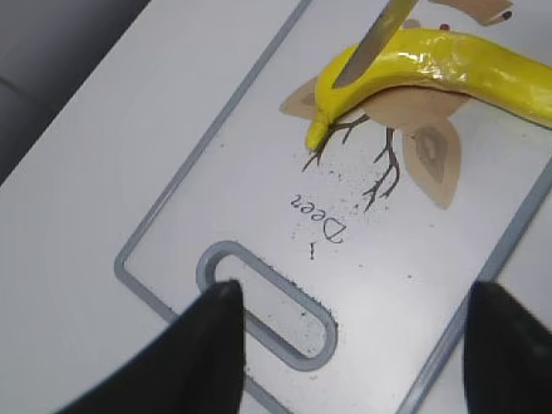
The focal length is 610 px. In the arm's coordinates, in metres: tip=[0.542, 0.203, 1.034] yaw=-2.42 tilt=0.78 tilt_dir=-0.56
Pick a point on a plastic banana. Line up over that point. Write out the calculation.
Plastic banana: pixel (445, 60)
Spot straight below the gripper: (470, 384)
Error right in the image ≈ 0.002 m
Error up in the image ≈ 0.185 m
Image right, in the arm's axes = (cos(yaw), sin(yaw)) = (cos(-2.42), sin(-2.42)) = (-0.751, -0.661)
Image up, in the arm's axes = (-sin(yaw), cos(yaw)) = (0.661, -0.751)
Move = error right · image right + error up · image up = 0.002 · (-0.751, -0.661) + 0.185 · (0.661, -0.751) = (0.121, -0.140) m
Target = tip + move = (0.542, 0.203) + (0.121, -0.140) = (0.663, 0.063) m
Length of the move = √(0.121² + (-0.140)²) = 0.185 m
Already lined up (within 0.02 m)? 0.185 ≥ 0.02, so no
